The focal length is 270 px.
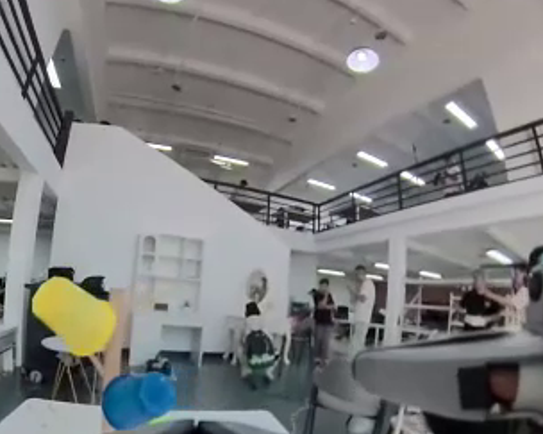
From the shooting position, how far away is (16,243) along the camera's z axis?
2135 millimetres

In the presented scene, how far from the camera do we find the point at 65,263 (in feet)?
9.94

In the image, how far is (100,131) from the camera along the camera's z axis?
3770 millimetres

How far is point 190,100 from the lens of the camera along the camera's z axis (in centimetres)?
679.4

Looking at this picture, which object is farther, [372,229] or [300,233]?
[300,233]

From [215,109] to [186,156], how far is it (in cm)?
192.2

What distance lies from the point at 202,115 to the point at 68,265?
538.0cm

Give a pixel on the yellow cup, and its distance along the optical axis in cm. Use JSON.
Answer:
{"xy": [83, 317], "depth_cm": 21.6}

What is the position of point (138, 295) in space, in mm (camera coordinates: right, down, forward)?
(-1849, 1069, 3350)

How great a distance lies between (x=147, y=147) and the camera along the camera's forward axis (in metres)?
4.07

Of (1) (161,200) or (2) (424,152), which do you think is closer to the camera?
(1) (161,200)

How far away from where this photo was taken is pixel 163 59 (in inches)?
215.62

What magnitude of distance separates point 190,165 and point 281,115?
3.12 m

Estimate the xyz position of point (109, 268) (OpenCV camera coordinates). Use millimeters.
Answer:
(-2272, 667, 3314)

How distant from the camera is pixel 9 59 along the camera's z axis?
1.73 metres

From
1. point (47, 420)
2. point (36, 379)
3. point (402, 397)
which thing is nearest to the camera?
point (402, 397)

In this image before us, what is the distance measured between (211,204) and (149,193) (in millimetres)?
1016

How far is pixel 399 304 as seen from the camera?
4.77 meters
